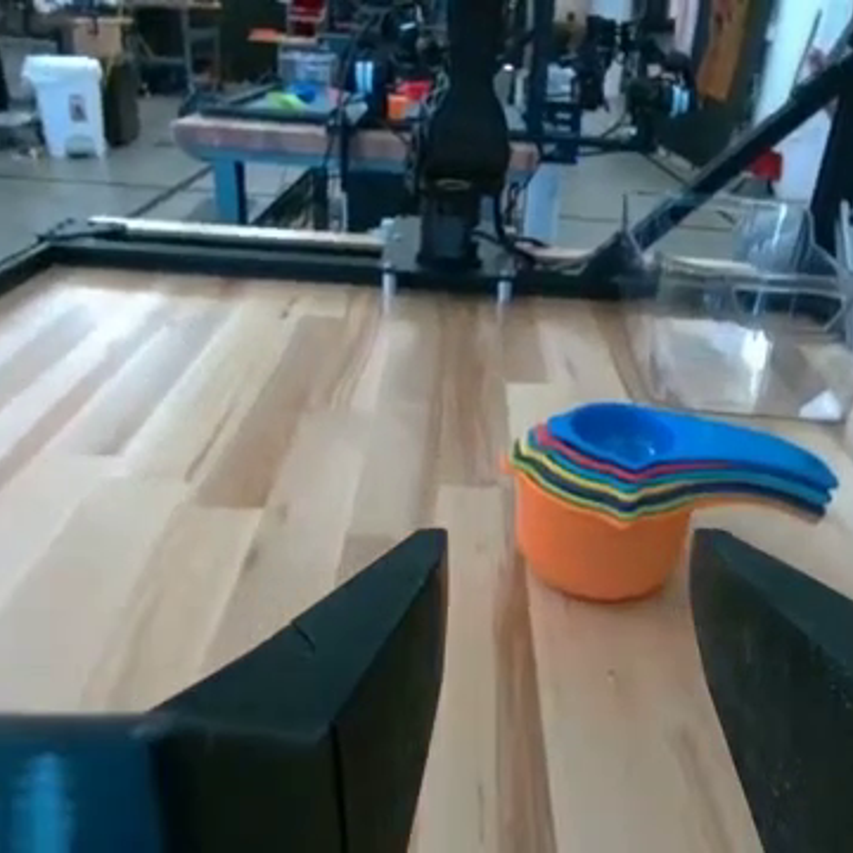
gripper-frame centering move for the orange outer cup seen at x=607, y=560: 3.3 cm to the right; 11.5 cm down
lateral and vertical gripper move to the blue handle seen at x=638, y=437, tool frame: 4.9 cm to the right; 6.9 cm down
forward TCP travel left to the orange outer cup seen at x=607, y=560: 20.6 cm
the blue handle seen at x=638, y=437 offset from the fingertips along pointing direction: 24.2 cm
